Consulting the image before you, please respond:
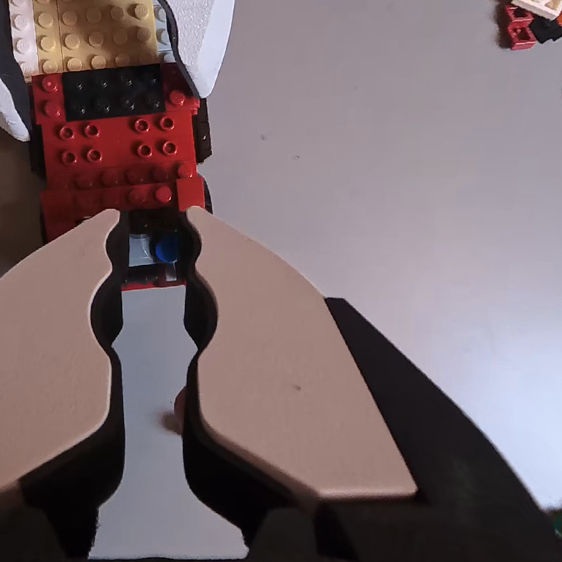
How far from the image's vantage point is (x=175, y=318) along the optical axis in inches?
7.25

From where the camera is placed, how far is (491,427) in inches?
8.55

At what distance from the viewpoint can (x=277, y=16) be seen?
0.191 meters

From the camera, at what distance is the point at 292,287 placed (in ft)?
0.335

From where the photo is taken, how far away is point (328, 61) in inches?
7.74

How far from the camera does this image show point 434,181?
0.209m

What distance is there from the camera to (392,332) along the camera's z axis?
0.677ft

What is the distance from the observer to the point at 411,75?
0.205 m

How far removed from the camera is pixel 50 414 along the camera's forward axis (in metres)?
0.069
